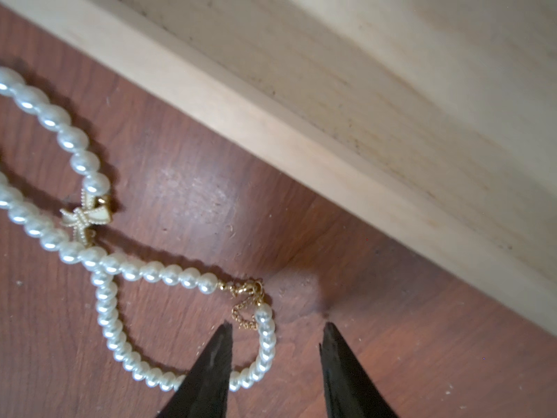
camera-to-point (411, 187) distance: 8 centimetres
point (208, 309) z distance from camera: 11 centimetres
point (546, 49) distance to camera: 6 centimetres
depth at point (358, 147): 8 centimetres
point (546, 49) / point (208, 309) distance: 14 centimetres
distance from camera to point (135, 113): 8 centimetres
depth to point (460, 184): 8 centimetres
